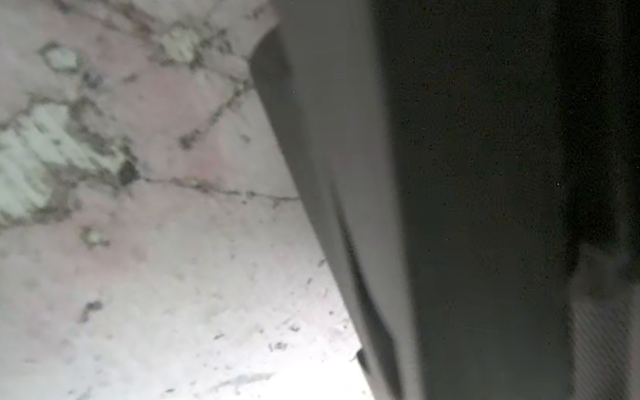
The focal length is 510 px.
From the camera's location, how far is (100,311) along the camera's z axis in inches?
4.16

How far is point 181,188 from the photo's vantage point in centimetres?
10.7

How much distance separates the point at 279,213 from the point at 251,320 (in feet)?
0.078

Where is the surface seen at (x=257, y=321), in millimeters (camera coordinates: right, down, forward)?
(-13, 26, 122)

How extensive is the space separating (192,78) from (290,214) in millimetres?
32

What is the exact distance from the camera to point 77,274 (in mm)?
102

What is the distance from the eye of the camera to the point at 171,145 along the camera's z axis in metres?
0.104

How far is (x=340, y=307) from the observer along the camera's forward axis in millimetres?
133

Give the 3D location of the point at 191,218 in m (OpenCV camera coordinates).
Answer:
(-0.023, 0.004, 0.109)

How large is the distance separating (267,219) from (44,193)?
38mm

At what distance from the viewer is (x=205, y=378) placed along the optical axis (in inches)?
4.71

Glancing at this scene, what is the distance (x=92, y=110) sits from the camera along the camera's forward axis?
0.097m

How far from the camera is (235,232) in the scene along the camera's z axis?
0.114m

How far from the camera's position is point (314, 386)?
136 millimetres

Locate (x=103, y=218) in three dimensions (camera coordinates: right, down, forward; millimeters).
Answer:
(-35, 4, 102)

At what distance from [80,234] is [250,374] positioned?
0.151ft
